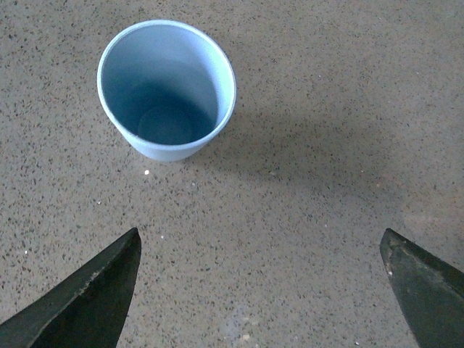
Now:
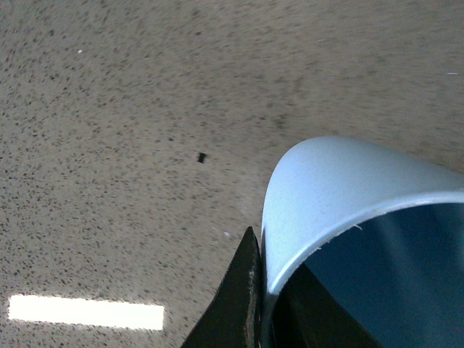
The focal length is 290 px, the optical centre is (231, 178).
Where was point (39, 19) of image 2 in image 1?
out of view
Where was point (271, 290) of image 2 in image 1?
moved
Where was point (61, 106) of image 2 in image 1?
[15, 61]
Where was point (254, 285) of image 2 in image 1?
on the gripper
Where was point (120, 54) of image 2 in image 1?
[76, 29]
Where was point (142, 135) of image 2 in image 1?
[88, 92]
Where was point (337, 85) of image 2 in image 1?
[244, 74]
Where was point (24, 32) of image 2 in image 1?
out of view
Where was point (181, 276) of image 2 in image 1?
[112, 212]
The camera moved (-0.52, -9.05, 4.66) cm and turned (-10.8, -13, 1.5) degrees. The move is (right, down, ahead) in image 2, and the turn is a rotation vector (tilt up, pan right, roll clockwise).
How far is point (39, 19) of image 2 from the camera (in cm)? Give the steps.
Same point in image 1: out of view, so can't triangulate
Depth by eye ≈ 20.9 cm
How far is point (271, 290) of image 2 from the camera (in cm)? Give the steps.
Same point in image 1: it moved, so can't triangulate
Depth by eye ≈ 6.8 cm
